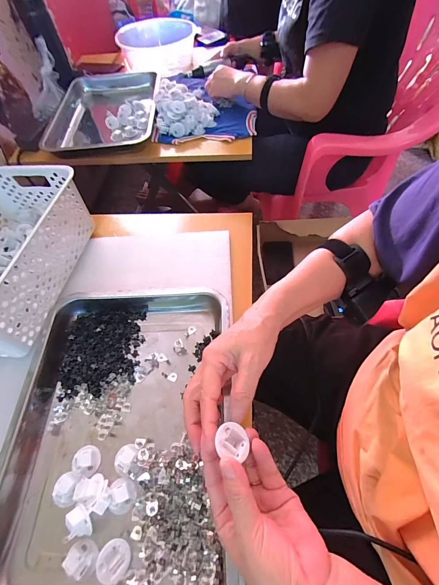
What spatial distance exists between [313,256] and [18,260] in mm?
405

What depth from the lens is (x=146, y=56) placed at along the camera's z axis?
84.7 centimetres

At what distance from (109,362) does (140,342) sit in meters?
0.05

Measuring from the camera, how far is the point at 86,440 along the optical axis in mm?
375

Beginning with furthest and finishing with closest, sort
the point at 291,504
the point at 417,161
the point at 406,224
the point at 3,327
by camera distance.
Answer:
the point at 417,161 → the point at 3,327 → the point at 406,224 → the point at 291,504

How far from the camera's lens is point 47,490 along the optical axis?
0.35m

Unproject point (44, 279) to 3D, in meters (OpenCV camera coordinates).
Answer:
(-0.277, -0.021, 0.447)

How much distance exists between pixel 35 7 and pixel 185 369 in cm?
93.5

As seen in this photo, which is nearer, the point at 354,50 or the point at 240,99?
the point at 354,50

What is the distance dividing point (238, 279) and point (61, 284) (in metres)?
0.32

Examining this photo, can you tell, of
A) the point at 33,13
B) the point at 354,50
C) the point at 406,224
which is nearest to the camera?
the point at 406,224

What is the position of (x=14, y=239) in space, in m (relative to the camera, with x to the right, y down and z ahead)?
(-0.390, -0.101, 0.539)

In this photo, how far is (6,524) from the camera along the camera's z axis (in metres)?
0.34

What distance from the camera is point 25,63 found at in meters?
0.77

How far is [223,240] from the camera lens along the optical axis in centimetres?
53.9

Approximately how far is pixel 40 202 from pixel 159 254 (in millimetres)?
259

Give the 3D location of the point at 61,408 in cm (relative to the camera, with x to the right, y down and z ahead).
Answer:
(-22.0, 16.2, 39.4)

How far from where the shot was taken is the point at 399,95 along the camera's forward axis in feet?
2.89

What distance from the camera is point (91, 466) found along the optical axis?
1.160 feet

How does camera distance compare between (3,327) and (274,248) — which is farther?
(274,248)

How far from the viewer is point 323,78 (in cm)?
58.8

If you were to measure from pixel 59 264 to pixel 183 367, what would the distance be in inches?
10.95

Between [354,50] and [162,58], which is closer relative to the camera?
[354,50]
